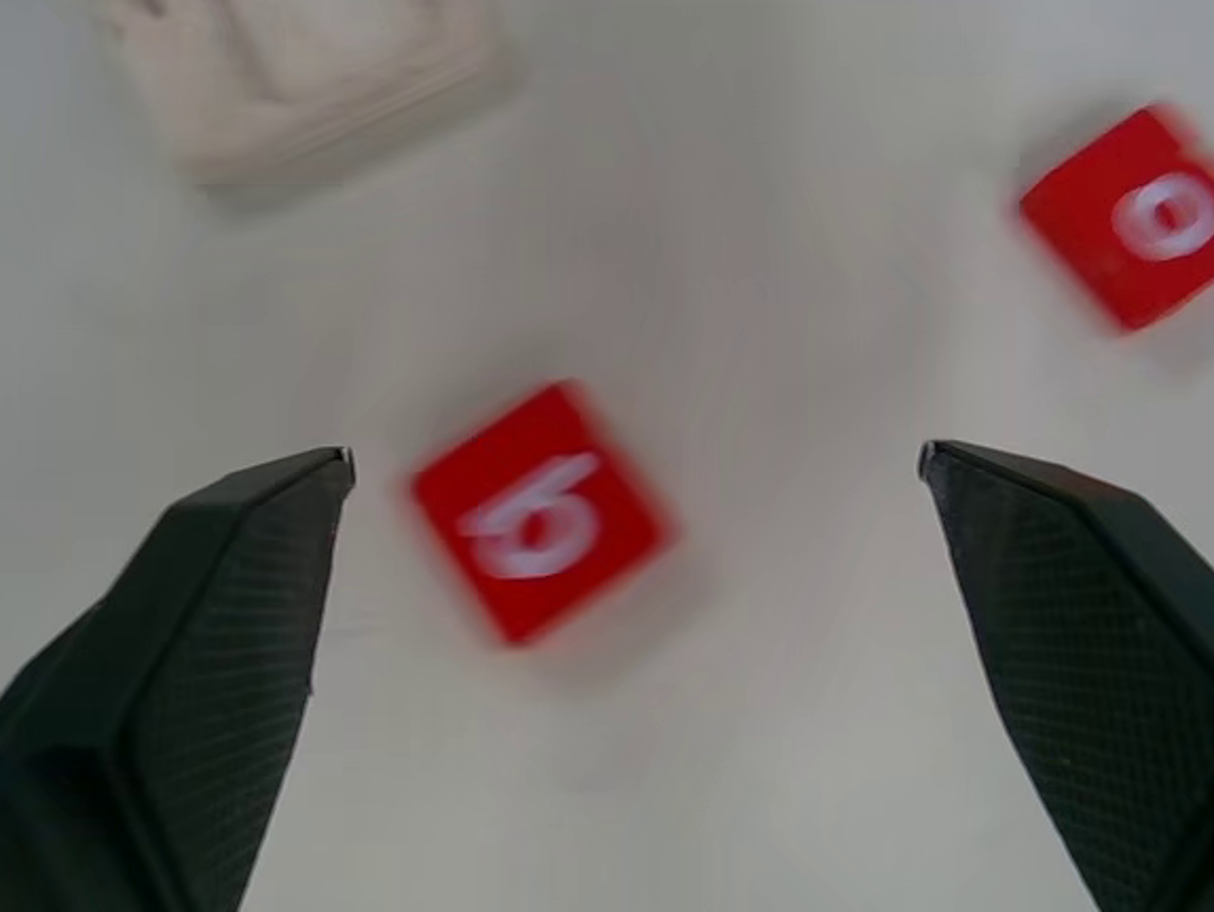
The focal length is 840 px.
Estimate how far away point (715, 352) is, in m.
0.151
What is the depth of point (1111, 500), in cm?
7.5
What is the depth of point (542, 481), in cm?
13.2
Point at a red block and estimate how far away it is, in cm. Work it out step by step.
Pixel: (1143, 214)
Edges: (1087, 146), (1209, 284)
Size in pixels = √((1209 − 1087)² + (284 − 146)²) = 184 px
True size ≈ 3.3 cm
Distance from the camera = focal length × true size ÷ size in pixels = 840 × 3.3 ÷ 184 = 15.1 cm
